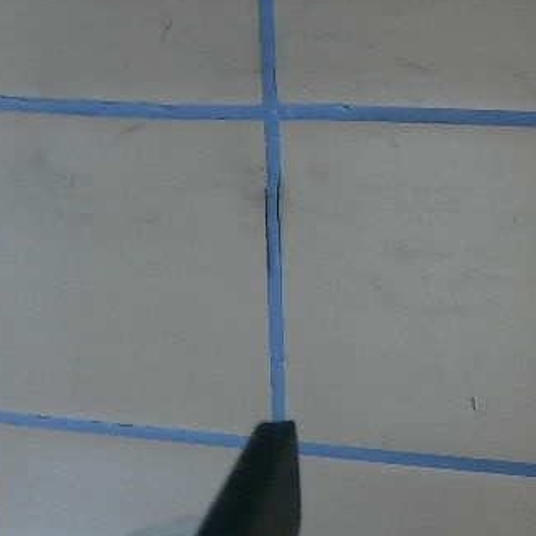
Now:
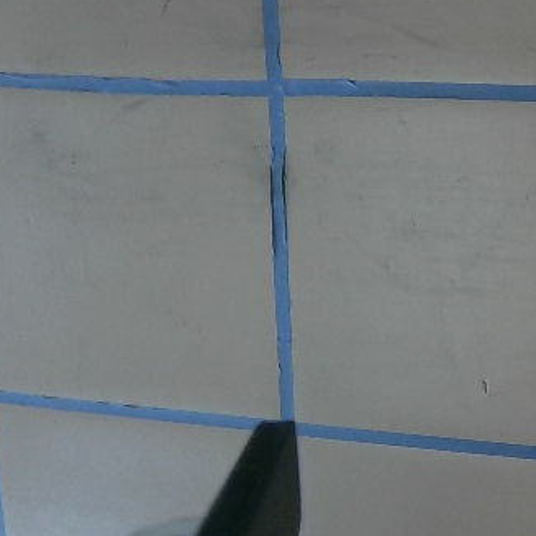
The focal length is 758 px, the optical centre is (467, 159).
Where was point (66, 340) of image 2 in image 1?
[61, 359]
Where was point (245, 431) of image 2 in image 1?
[236, 447]
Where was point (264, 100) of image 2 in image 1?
[260, 124]
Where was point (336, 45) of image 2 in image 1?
[331, 71]
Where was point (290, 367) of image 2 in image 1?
[283, 386]
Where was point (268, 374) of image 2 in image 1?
[260, 393]
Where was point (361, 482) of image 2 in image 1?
[351, 500]
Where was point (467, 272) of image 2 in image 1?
[457, 292]
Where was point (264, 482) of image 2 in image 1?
on the gripper
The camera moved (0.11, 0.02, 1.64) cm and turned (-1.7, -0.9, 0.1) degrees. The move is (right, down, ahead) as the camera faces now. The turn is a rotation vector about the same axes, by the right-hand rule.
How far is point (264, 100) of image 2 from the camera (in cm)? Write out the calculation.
Match in image 1: (260, 124)
Lens distortion: small
Without the rotation = (260, 124) rotated by (1.7, 0.9, -0.1) degrees = (272, 102)
Parallax in x = 272 − 264 = 8 px, too small to triangulate
Depth by eye ≈ 48.0 cm
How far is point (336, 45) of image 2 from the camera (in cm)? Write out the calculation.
Match in image 1: (331, 71)
Lens distortion: small
Without the rotation = (331, 71) rotated by (1.7, 0.9, -0.1) degrees = (343, 49)
Parallax in x = 343 − 336 = 7 px, too small to triangulate
Depth by eye ≈ 46.5 cm
